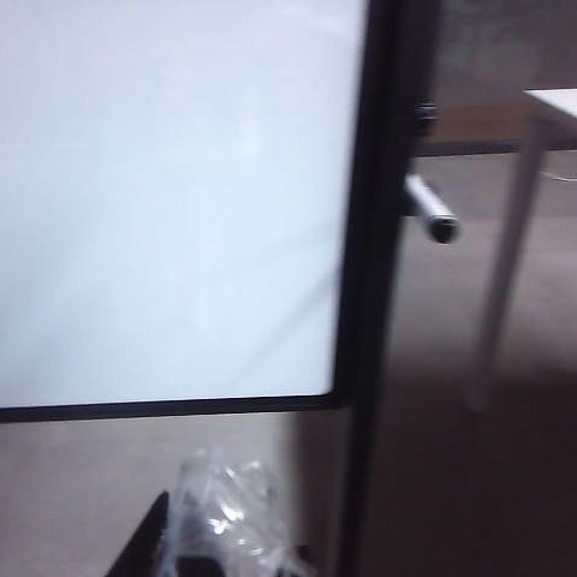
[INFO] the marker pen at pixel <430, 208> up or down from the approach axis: down
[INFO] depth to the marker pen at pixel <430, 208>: 36.9 cm
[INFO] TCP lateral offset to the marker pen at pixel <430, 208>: 13.9 cm right
